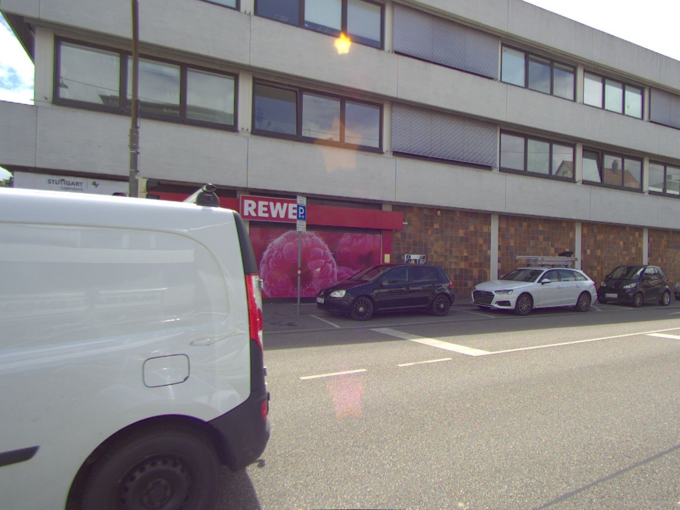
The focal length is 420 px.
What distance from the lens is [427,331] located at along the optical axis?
916 centimetres

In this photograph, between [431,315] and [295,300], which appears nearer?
[295,300]

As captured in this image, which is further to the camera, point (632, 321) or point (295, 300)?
point (632, 321)

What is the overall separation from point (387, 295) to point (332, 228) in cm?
435

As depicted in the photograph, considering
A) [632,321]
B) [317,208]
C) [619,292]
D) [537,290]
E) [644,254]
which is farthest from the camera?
[644,254]

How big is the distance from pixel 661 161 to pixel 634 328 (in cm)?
1862

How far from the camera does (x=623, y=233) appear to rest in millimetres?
21051

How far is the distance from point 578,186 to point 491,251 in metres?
5.50

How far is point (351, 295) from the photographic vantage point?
35.5 feet

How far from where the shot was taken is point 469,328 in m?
9.47

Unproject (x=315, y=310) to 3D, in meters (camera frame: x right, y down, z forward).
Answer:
(-0.68, 1.52, 12.06)

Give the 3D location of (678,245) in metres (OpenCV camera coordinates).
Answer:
(19.35, -0.50, 23.06)

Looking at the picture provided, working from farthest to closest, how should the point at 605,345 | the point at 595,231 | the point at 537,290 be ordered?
the point at 595,231 → the point at 537,290 → the point at 605,345

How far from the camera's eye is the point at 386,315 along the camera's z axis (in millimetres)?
11270

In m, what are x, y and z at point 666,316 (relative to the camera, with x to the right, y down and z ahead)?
(9.37, 1.70, 11.59)

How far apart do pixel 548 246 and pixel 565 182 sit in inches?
114

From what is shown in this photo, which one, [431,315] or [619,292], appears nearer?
[431,315]

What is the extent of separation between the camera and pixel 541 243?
61.6 feet

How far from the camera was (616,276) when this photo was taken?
15.9 m

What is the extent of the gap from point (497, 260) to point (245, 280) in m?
17.0

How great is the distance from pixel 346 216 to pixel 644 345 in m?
9.43

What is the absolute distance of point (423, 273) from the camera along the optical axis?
1233 centimetres

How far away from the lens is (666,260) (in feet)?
74.1
